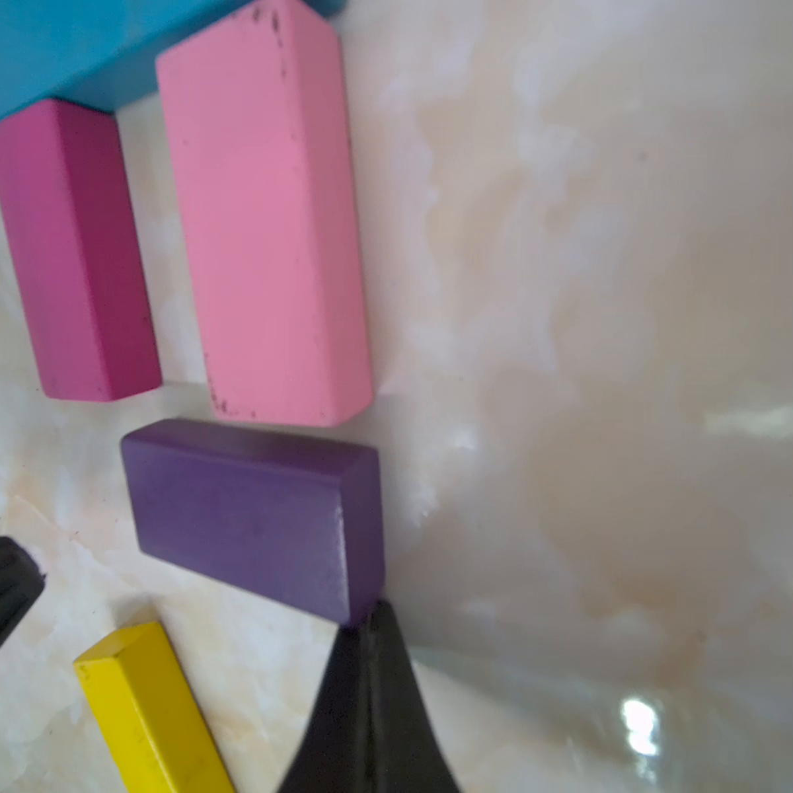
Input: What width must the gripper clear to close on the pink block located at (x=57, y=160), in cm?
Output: 3.1 cm
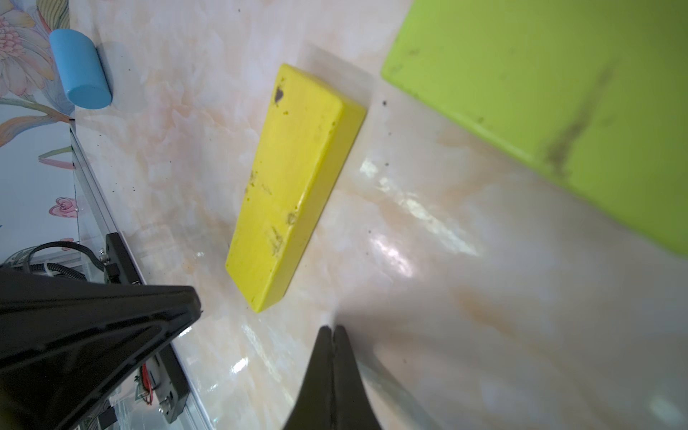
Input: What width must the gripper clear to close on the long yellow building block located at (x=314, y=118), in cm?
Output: 2.9 cm
